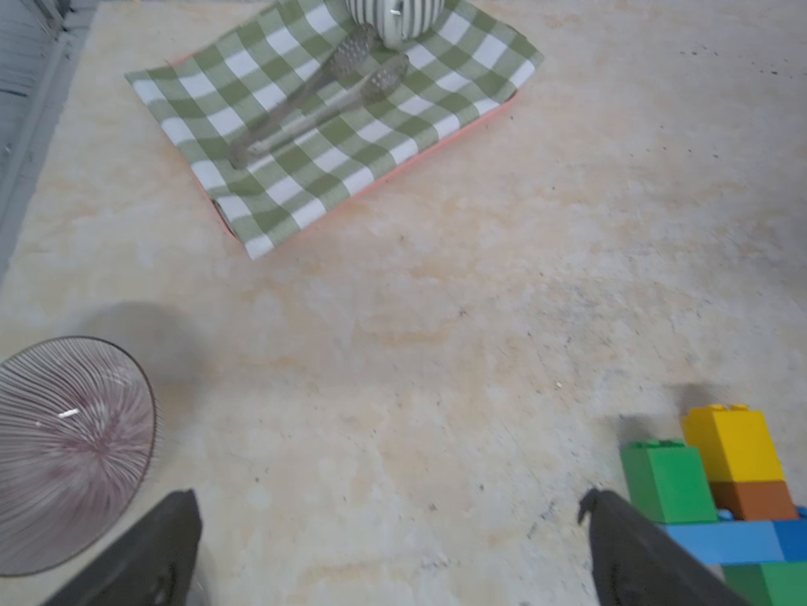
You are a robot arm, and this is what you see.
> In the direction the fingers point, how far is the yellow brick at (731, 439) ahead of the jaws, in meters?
~0.120 meters
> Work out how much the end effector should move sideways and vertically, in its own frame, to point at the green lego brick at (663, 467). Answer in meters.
right 0.175 meters, then down 0.123 meters
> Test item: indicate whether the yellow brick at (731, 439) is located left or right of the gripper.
right
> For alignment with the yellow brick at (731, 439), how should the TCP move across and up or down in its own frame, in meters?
right 0.222 meters, then down 0.113 meters
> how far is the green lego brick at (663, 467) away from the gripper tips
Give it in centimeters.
~23.9 centimeters
